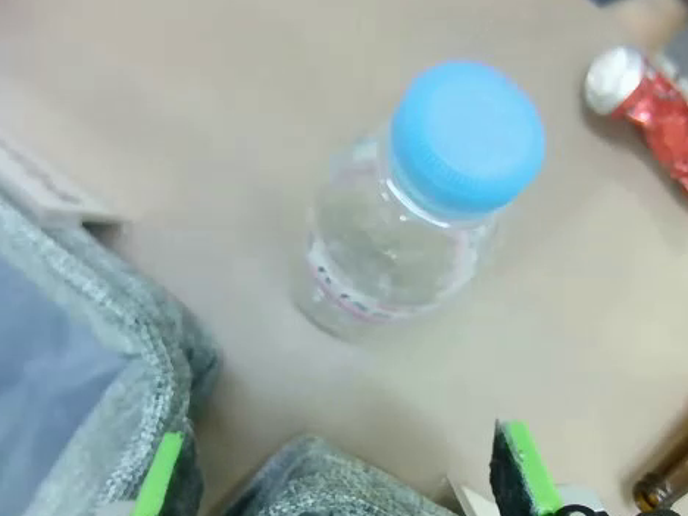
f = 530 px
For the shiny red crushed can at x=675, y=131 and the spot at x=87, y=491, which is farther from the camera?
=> The shiny red crushed can at x=675, y=131
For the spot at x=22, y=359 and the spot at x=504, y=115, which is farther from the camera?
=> The spot at x=22, y=359
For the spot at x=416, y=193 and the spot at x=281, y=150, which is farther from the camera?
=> The spot at x=281, y=150
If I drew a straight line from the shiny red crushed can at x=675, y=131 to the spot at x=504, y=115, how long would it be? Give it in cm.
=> Approx. 23.6 cm
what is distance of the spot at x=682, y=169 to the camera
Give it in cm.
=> Approx. 27.9 cm
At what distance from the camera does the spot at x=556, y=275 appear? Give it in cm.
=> Approx. 28.2 cm
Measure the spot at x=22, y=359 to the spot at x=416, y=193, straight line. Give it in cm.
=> Approx. 20.8 cm
